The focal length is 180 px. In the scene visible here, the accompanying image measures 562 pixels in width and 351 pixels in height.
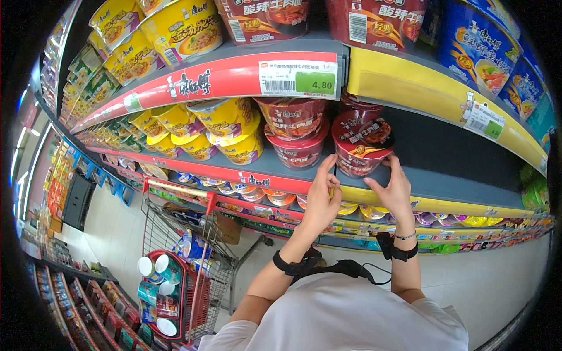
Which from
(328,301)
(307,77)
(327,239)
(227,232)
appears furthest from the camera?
(327,239)

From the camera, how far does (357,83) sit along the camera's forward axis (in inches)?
5.98

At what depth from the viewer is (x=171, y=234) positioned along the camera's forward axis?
2.815 ft

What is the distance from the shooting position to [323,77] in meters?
0.156

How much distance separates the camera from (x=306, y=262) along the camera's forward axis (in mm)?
358

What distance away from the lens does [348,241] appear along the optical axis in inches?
40.28

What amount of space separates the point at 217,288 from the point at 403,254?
38.61 inches

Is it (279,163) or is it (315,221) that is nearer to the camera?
(315,221)

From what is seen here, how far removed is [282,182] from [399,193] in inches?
10.43

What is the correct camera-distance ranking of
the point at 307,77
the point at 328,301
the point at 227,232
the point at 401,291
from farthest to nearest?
the point at 227,232, the point at 401,291, the point at 328,301, the point at 307,77

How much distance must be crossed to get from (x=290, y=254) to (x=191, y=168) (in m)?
0.390

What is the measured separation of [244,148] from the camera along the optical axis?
1.316ft

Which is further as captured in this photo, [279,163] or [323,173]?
[279,163]

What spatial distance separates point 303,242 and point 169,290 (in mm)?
740

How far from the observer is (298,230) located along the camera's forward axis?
34.3 centimetres

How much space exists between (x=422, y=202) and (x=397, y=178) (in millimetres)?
133

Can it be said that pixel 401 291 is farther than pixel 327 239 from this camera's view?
No

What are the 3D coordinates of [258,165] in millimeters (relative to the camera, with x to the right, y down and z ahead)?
(-74, -25, 452)

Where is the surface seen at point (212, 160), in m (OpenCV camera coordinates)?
(-0.212, -0.043, 0.482)

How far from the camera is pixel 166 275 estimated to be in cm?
57.1

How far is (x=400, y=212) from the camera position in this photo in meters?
0.301

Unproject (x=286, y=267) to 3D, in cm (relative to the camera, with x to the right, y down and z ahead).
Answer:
(-0.2, 18.6, 33.1)

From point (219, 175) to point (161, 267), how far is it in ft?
1.854
